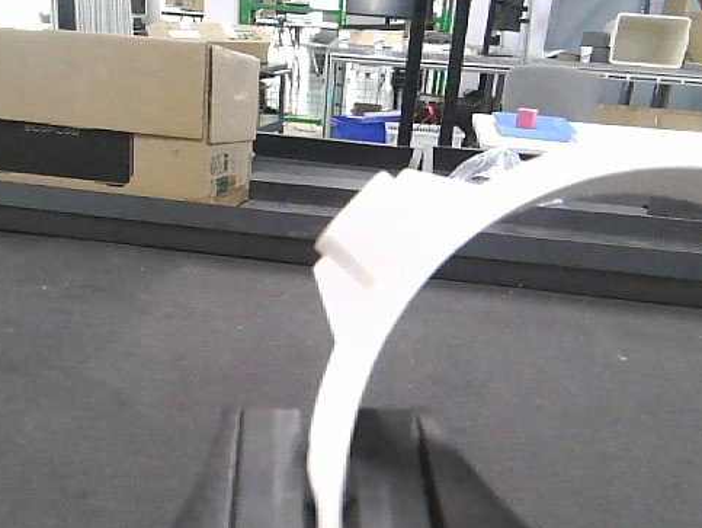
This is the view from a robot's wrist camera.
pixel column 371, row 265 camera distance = 5 inches.
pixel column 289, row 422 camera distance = 4 inches.
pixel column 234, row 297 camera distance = 36 inches.
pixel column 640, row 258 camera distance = 38 inches.
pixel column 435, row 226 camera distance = 5 inches.
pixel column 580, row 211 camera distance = 47 inches.
